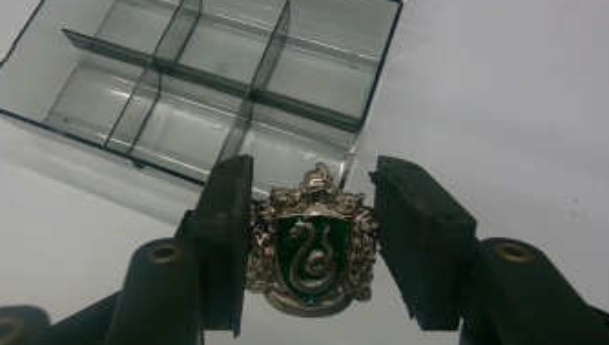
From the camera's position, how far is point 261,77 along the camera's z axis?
0.719 ft

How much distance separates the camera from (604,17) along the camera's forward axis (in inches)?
9.81

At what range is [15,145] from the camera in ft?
0.728

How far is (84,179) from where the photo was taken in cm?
21.6

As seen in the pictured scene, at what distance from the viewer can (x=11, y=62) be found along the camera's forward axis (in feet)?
0.625

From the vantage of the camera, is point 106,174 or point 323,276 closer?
point 323,276

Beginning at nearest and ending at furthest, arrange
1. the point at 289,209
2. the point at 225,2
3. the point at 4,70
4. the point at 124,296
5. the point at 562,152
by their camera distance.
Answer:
the point at 124,296, the point at 289,209, the point at 4,70, the point at 562,152, the point at 225,2

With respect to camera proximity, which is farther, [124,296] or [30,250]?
[30,250]

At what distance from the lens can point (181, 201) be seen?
0.698 ft

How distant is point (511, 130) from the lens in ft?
0.745

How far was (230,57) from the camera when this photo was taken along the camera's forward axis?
0.238 meters

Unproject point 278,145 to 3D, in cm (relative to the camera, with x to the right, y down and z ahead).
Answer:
(-1.5, -1.5, 22.1)

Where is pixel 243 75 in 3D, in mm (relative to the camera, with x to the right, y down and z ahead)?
(-37, -58, 234)

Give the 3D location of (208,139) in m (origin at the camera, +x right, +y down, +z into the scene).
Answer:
(-0.055, -0.019, 0.222)

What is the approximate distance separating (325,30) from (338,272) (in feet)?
0.619

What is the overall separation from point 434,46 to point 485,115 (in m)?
0.052

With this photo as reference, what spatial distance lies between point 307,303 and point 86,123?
0.645 feet

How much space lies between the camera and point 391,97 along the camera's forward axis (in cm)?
23.2

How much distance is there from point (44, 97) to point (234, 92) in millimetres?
112

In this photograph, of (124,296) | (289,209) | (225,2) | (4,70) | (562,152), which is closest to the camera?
(124,296)

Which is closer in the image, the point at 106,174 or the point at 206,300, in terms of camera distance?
the point at 206,300

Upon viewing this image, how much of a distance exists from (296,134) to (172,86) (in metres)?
0.080

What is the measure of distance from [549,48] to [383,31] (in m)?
0.098
